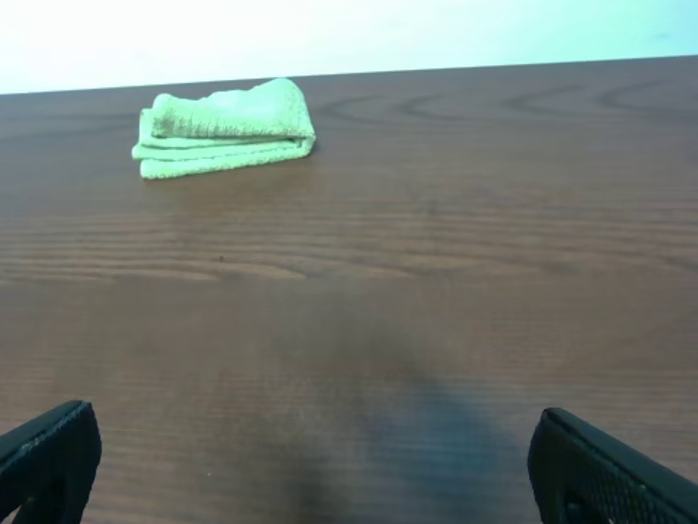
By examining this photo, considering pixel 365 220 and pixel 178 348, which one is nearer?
pixel 178 348

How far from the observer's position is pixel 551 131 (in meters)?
0.463

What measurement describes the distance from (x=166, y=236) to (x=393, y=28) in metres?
0.392

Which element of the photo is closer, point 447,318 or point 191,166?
point 447,318

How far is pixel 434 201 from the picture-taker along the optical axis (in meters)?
0.387

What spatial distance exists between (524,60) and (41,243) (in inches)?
22.70

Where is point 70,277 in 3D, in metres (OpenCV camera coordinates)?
(-0.207, 0.011, 0.333)

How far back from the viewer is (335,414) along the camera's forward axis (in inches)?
9.95

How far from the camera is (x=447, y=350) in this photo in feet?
0.925

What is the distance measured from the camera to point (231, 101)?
0.463 metres

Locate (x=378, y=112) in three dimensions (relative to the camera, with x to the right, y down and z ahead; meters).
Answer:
(0.030, -0.157, 0.503)

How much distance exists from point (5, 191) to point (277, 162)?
260 mm

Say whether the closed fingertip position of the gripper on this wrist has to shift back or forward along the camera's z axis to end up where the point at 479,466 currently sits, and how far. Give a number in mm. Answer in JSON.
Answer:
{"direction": "forward", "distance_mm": 137}

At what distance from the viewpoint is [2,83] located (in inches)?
23.73

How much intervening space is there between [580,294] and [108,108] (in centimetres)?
53.2

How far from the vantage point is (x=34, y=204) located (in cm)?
40.2

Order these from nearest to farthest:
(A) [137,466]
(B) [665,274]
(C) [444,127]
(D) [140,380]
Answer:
(A) [137,466], (D) [140,380], (B) [665,274], (C) [444,127]

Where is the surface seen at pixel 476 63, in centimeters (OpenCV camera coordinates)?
(15.9, -25.0, 60.7)

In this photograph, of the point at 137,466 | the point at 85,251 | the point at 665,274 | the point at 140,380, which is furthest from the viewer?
the point at 85,251

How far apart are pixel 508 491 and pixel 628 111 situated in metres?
0.416

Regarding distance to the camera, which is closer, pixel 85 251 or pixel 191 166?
pixel 85 251

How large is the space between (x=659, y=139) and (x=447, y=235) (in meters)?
0.243

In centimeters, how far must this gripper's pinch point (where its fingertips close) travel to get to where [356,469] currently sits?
15.3

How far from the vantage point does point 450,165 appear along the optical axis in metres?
0.424

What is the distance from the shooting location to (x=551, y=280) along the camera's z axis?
32.1 centimetres

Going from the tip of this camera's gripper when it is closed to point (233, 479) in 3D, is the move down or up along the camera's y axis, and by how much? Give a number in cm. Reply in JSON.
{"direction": "down", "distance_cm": 7.3}

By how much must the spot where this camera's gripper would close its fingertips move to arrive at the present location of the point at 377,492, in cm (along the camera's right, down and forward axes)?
(2.2, 7.5, 12.9)
